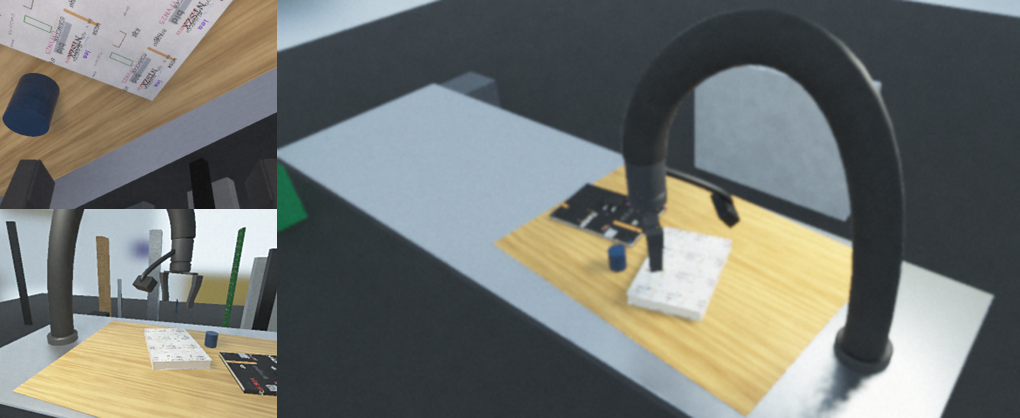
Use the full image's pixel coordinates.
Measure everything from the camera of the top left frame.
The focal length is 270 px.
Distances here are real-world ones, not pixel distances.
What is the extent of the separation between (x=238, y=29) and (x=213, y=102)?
8.0cm

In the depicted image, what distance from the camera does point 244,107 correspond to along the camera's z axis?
0.853 feet

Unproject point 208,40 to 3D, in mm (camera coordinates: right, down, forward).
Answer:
(53, -48, 203)

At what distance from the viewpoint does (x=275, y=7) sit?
18.2 cm

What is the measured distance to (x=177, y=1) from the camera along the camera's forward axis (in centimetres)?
15.9

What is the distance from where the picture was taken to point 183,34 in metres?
0.17

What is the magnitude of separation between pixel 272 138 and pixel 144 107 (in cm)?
167.5

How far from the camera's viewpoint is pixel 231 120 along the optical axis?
275mm

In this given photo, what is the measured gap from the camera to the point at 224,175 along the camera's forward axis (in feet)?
6.75

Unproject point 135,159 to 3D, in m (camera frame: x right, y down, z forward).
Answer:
(-0.004, 0.068, 0.335)

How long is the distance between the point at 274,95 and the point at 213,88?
60 mm

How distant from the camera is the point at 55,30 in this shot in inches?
6.90

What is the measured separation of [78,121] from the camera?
28.0 cm
